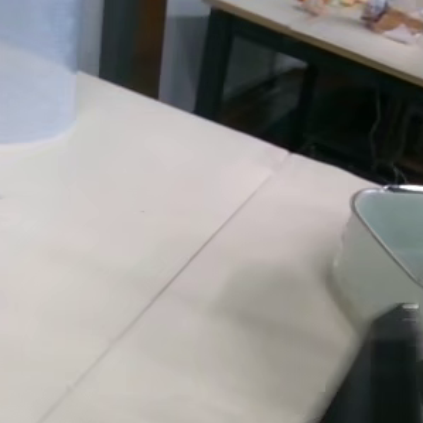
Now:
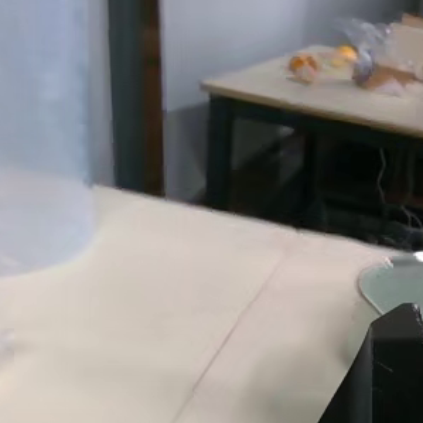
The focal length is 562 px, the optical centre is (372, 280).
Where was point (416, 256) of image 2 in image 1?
[415, 188]
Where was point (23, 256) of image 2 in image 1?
out of view
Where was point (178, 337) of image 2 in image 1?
[154, 234]
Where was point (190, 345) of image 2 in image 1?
[165, 245]
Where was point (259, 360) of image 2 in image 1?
[237, 270]
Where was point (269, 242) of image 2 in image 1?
[259, 159]
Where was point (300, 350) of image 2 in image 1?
[281, 267]
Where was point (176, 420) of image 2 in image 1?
[142, 315]
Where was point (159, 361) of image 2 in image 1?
[130, 255]
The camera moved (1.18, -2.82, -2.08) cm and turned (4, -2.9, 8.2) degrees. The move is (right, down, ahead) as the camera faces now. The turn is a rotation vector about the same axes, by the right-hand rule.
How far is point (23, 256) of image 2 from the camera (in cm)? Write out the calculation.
In image 1: out of view, so can't triangulate
Depth ≈ 49.6 cm
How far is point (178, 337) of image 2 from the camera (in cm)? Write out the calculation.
In image 1: (154, 234)
Lens distortion: small
Without the rotation = (154, 234) rotated by (-4, 2.9, -8.2) degrees = (185, 303)
Disparity in y = 303 - 337 = -34 px
Pixels from centre = 303 - 280 = 23 px
Depth = (focal length × move down - pixels from centre × move ahead) / disparity = (562 × (-2.82) - 23 × (-2.08)) / (-34) = (-1584.84 - (-47.84)) / (-34) = -1537 / (-34) = 45.2 cm
